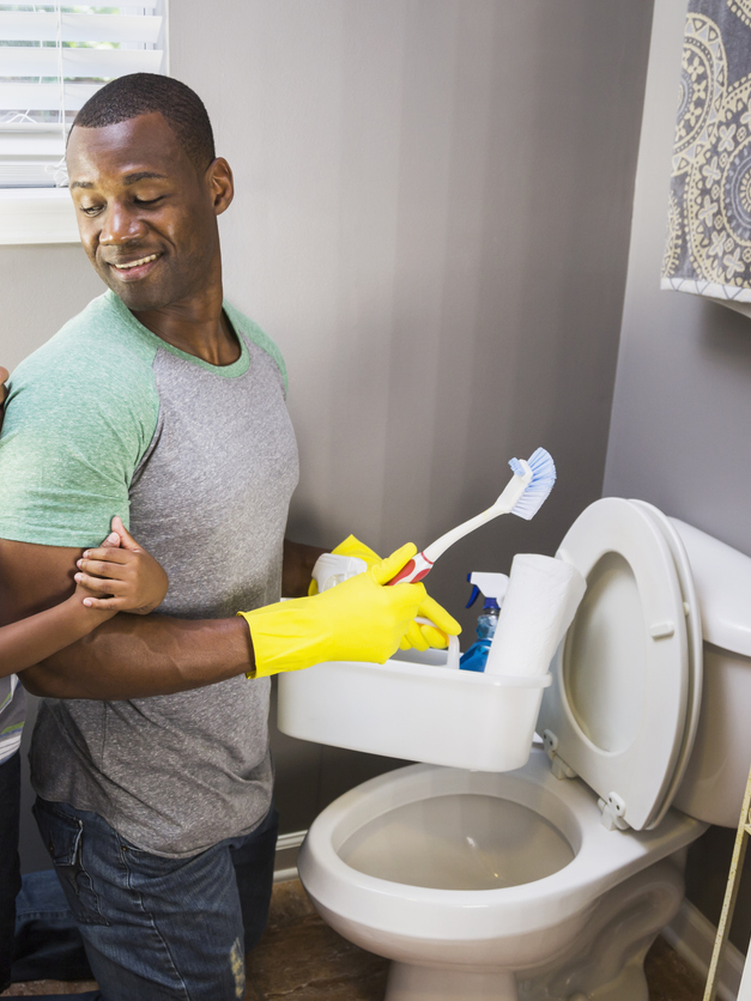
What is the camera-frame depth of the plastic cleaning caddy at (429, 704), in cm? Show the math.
Opposite edges: (278, 681), (536, 723)
True size across the line of sight ≈ 34.2 cm
Size in the image = √((536 - 278)² + (723 - 681)²) = 261 px
Focal length ≈ 930 px
Depth = focal length · true size / size in the image = 930 · 34.2 / 261 = 121.9 cm
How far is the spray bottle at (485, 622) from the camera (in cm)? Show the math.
Opposite edges: (489, 572), (478, 672)
True size across the line of sight ≈ 15.0 cm
Size in the image = √((489 - 478)² + (672 - 572)²) = 101 px
Depth = focal length · true size / size in the image = 930 · 15.0 / 101 = 138.1 cm
